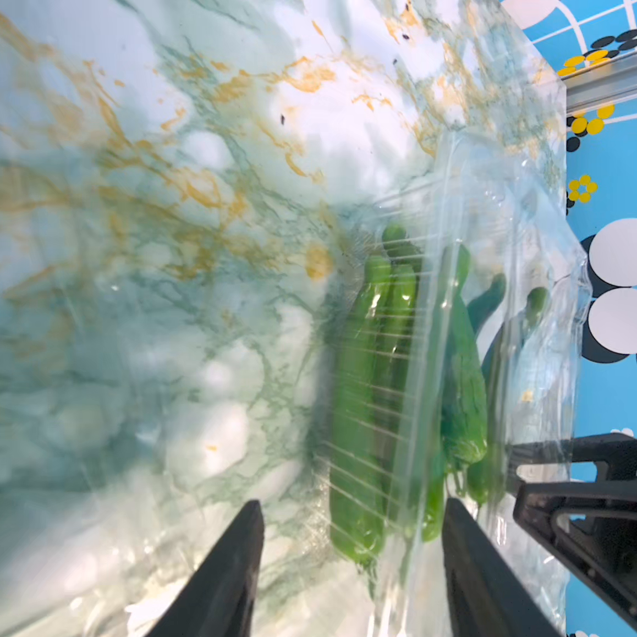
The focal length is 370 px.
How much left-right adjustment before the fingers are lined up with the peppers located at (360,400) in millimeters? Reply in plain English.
Maybe 7 millimeters to the right.
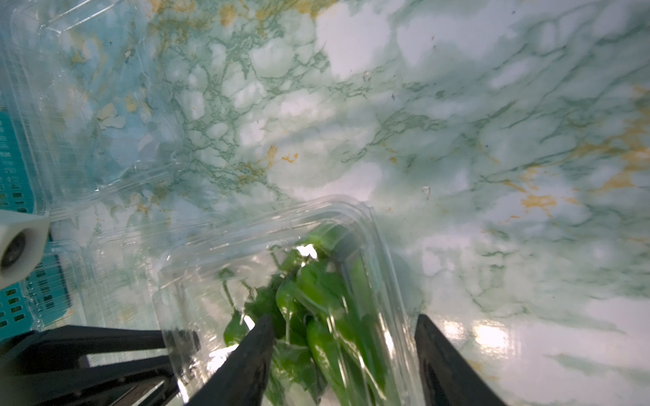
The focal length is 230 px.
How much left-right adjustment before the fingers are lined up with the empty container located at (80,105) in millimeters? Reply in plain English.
Maybe 276 millimeters to the left.
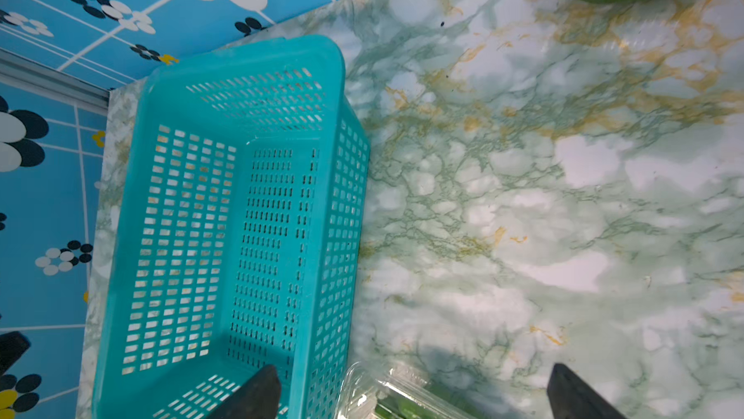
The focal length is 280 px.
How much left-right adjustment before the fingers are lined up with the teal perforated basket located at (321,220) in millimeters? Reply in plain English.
Maybe 61 millimeters to the left.
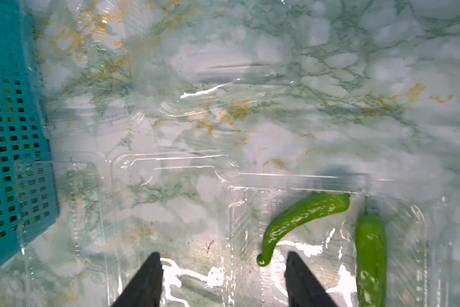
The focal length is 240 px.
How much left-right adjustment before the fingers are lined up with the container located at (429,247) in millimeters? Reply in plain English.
Maybe 164 millimeters to the right.
